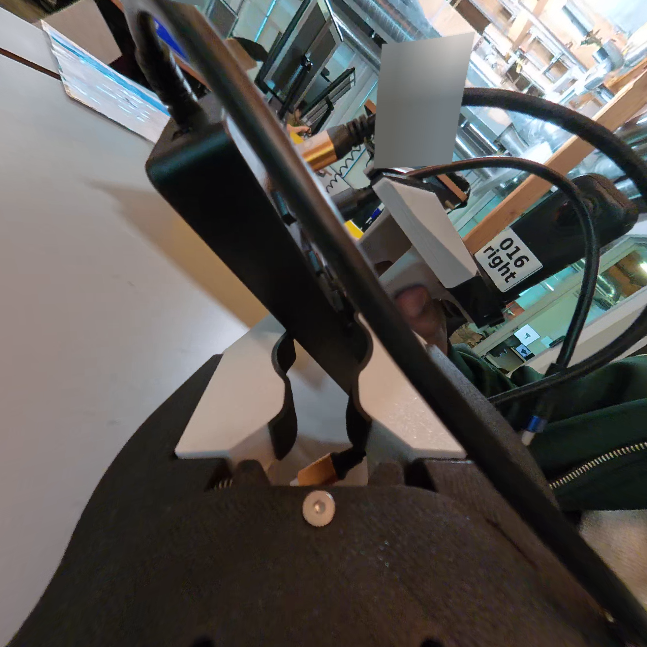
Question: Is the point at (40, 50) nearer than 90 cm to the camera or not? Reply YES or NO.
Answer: YES.

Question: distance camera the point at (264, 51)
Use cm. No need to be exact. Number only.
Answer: 204

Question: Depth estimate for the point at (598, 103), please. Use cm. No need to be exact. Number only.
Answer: 292

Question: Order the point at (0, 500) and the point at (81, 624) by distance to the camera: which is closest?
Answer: point at (81, 624)

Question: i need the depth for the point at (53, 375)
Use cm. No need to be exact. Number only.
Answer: 13

